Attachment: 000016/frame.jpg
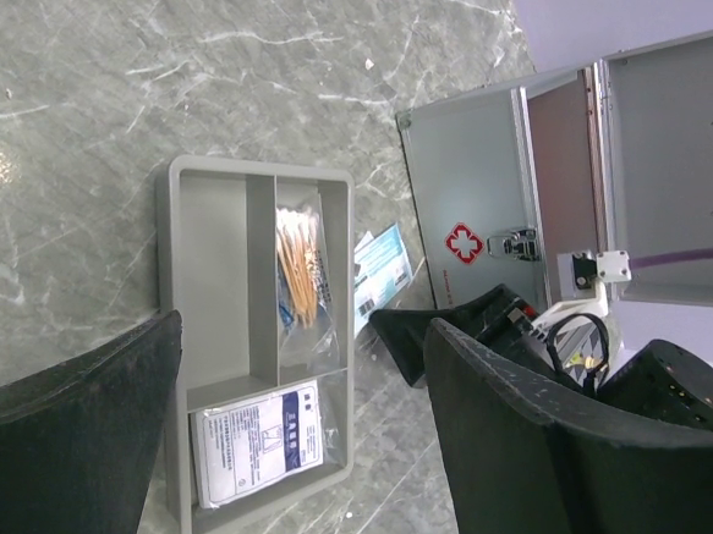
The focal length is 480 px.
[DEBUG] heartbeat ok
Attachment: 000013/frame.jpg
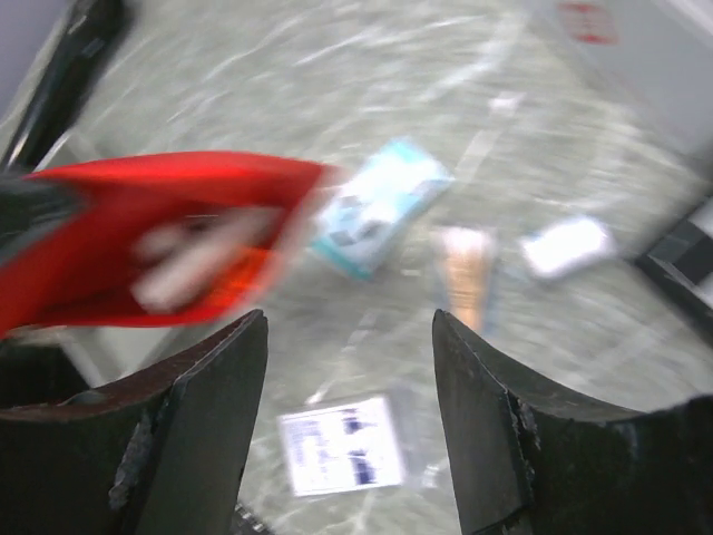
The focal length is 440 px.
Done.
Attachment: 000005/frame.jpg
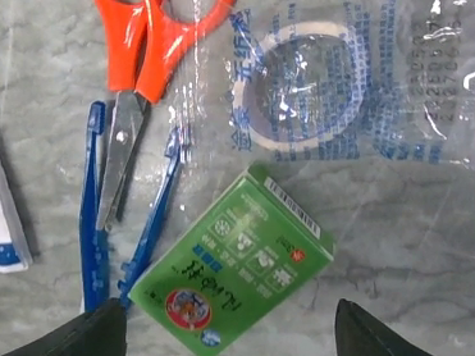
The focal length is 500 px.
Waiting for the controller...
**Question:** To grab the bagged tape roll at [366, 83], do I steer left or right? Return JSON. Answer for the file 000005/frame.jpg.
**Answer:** {"estimate": "right"}

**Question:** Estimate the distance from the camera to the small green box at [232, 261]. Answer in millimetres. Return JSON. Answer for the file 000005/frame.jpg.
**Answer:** {"estimate_mm": 148}

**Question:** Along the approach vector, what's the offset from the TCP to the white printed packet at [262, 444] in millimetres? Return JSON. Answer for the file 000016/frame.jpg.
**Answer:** {"estimate_mm": 34}

